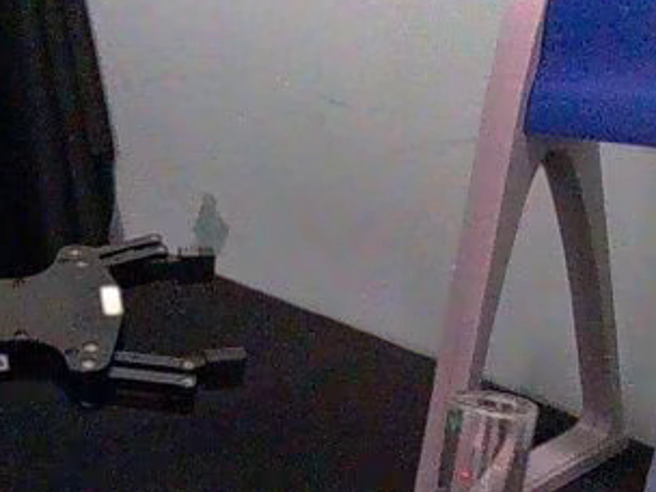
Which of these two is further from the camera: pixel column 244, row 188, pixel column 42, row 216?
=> pixel column 42, row 216
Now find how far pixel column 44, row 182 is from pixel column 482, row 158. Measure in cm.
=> 69 cm
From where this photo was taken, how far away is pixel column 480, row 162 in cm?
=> 39 cm
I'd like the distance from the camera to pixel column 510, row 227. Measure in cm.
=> 39 cm
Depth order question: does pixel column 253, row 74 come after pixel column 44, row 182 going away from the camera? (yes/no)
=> no
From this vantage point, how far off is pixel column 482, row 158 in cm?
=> 39 cm
